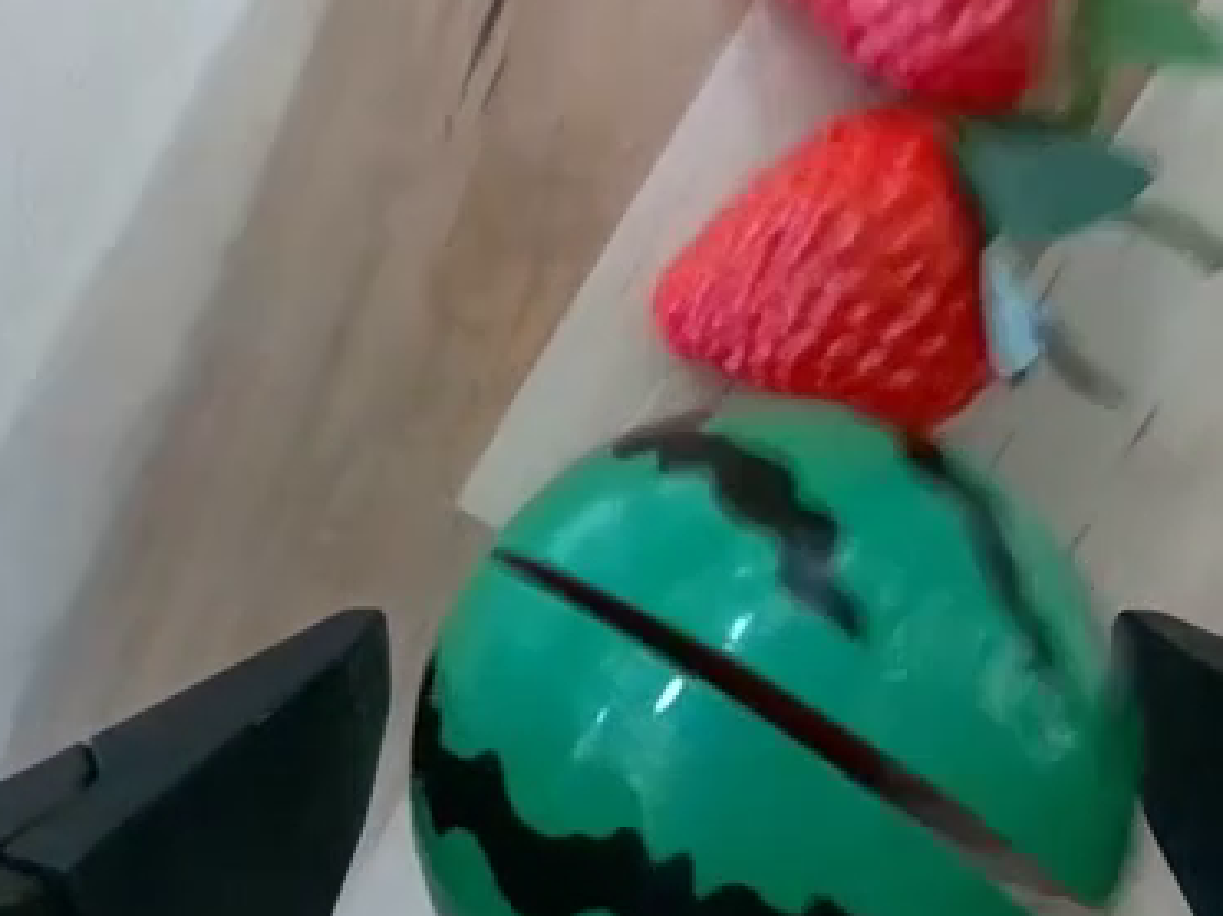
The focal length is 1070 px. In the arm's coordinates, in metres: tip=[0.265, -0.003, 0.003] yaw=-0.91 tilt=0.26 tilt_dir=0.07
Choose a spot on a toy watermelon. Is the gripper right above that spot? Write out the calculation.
Toy watermelon: at (769, 719)
Where the gripper would land: (776, 668)
Gap right in the image: about -0.009 m
Gap up in the image: about 0.007 m (measured parallel to the ground, though from here the point appears below the landing spot)
Image right, in the arm's axes = (cos(yaw), sin(yaw)) = (cos(-0.91), sin(-0.91)) = (0.614, -0.790)
Image up, in the arm's axes = (-sin(yaw), cos(yaw)) = (0.790, 0.614)
Move = gap right * image right + gap up * image up = -0.009 * (0.614, -0.790) + 0.007 * (0.790, 0.614) = (0.000, 0.011) m
Goal = tip + move = (0.265, -0.003) + (0.000, 0.011) = (0.265, 0.008) m
Distance to move = sqrt(0.000^2 + 0.011^2) = 0.011 m
Lined up (within 0.02 m)? 0.011 < 0.02, so yes
